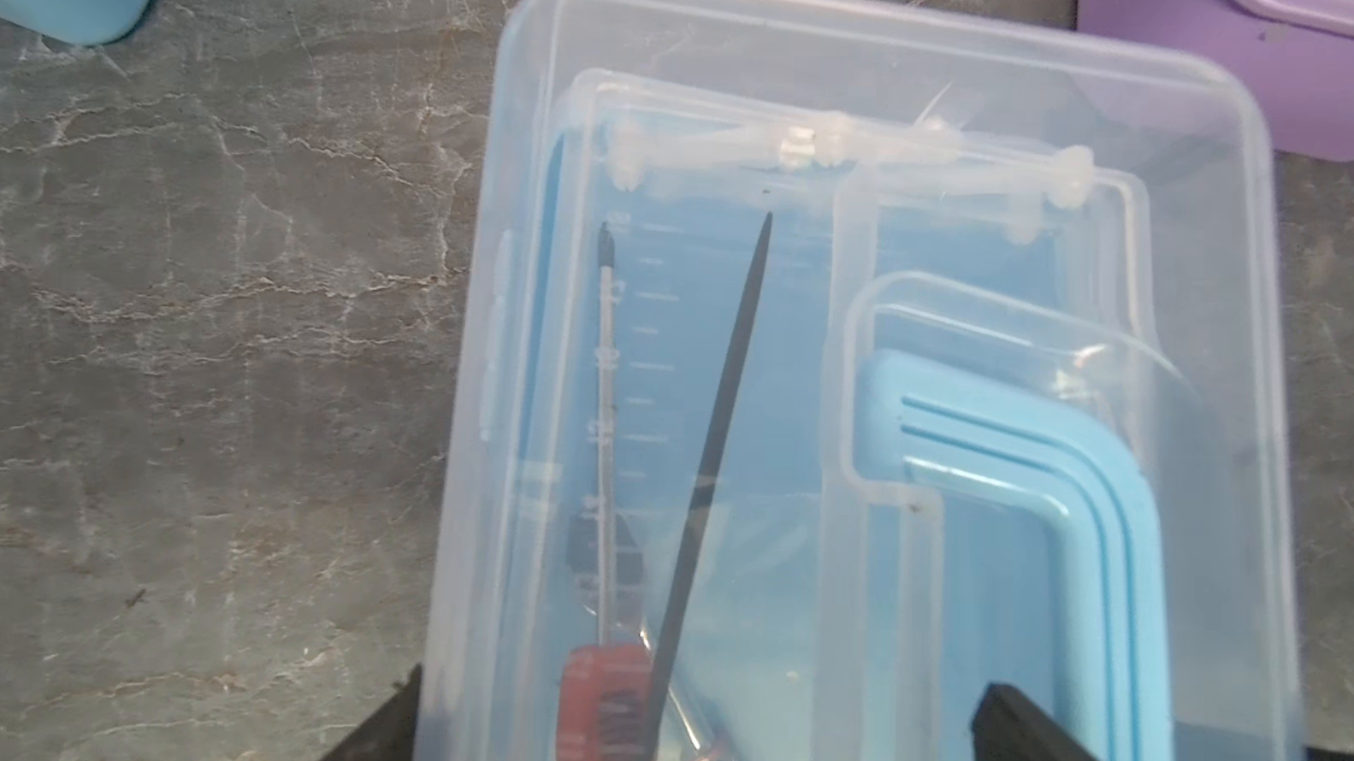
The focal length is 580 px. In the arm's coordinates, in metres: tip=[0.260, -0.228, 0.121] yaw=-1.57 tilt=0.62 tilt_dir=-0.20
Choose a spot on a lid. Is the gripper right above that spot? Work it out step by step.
Lid: at (1046, 463)
Going straight down, the gripper lands at: (644, 595)
Gap right in the picture ≈ 0.056 m
Gap up in the picture ≈ 0.040 m
Picture right, in the arm's axes = (cos(yaw), sin(yaw)) = (cos(-1.57), sin(-1.57)) = (0.001, -1.000)
Picture up, in the arm's axes = (-sin(yaw), cos(yaw)) = (1.000, 0.001)
Move = gap right × picture right + gap up × picture up = 0.056 × (0.001, -1.000) + 0.040 × (1.000, 0.001) = (0.040, -0.056) m
New position = tip + move = (0.260, -0.228) + (0.040, -0.056) = (0.300, -0.284) m
Length of the move = √(0.040² + (-0.056)²) = 0.069 m
Lined up (within 0.02 m)? 0.069 ≥ 0.02, so no
